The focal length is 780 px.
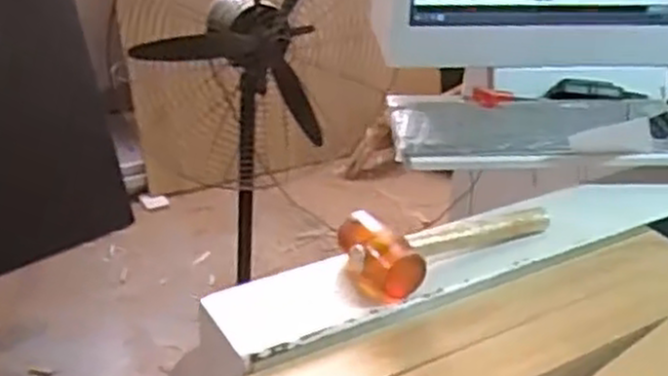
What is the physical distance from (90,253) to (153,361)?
612 millimetres

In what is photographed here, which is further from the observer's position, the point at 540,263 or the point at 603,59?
the point at 603,59

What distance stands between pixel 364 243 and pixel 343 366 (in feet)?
0.478

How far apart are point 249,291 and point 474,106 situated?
491 mm

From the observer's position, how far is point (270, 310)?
869mm

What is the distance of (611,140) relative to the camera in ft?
3.649

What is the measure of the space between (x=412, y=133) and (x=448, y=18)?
217mm

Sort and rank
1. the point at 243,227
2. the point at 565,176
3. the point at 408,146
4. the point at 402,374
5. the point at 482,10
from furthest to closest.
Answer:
1. the point at 243,227
2. the point at 565,176
3. the point at 482,10
4. the point at 408,146
5. the point at 402,374

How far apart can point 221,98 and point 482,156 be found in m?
0.868

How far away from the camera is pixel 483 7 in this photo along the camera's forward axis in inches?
47.60

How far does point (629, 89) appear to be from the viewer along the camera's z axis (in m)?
1.258

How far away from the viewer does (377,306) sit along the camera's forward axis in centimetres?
88.1

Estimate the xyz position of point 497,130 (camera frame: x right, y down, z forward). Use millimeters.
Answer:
(241, -85, 1149)

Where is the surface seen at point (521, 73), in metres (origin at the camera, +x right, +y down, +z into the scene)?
(0.302, -0.185, 1.259)

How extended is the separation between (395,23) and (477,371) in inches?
24.41

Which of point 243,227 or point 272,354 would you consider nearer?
point 272,354

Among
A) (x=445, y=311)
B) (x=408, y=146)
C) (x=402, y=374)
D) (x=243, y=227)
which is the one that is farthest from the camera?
(x=243, y=227)

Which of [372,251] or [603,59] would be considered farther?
[603,59]

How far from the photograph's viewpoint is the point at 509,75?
1262 mm

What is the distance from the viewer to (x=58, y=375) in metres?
2.297

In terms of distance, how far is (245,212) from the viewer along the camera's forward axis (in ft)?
6.470

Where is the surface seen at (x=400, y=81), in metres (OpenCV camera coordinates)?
(0.146, -0.235, 1.719)

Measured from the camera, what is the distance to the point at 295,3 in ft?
5.389
